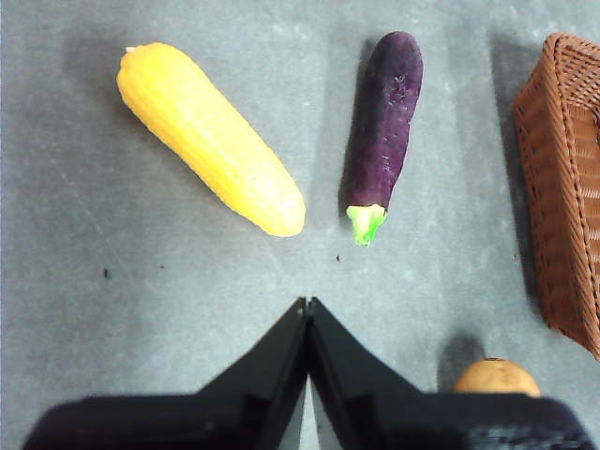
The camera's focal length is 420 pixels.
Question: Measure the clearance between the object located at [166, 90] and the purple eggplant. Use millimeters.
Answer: 40

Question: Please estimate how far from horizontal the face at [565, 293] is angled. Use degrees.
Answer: 61

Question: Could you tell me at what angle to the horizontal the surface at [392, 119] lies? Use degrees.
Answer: 8

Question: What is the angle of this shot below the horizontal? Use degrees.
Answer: 60

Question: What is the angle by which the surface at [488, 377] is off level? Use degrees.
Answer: 64

